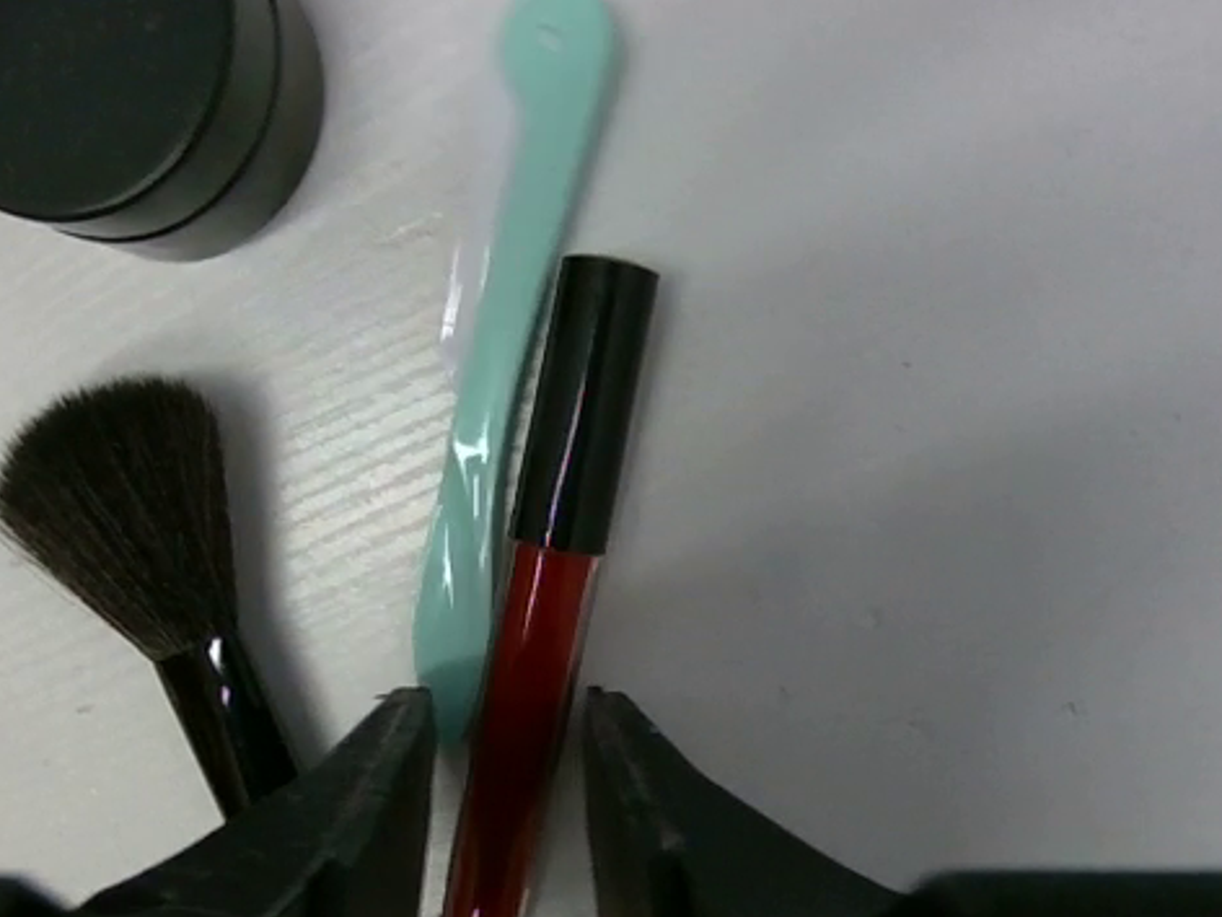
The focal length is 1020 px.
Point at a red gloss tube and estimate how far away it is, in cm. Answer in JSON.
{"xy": [604, 294], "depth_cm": 13.4}
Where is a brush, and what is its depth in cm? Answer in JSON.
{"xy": [110, 493], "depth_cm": 14.7}
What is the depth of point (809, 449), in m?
0.140
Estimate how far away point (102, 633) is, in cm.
16.2
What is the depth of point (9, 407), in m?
0.159
